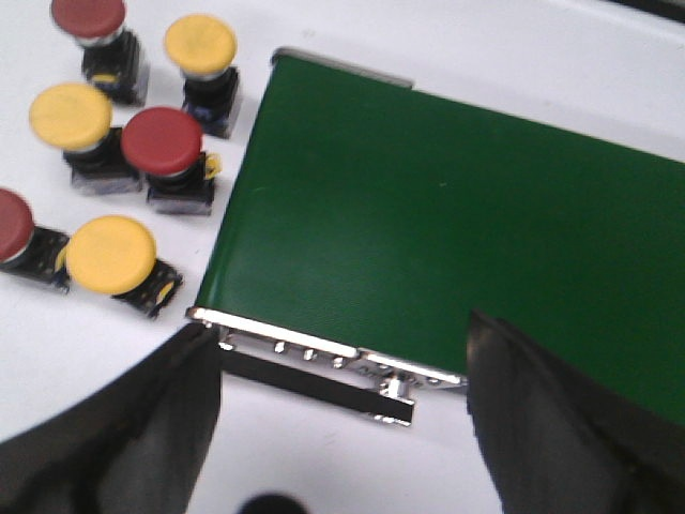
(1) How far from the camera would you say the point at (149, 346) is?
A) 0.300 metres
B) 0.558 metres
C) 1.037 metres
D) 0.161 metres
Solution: A)
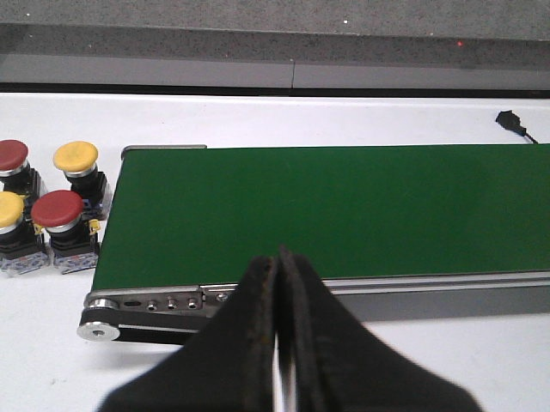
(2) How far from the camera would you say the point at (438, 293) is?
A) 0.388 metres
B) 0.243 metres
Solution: A)
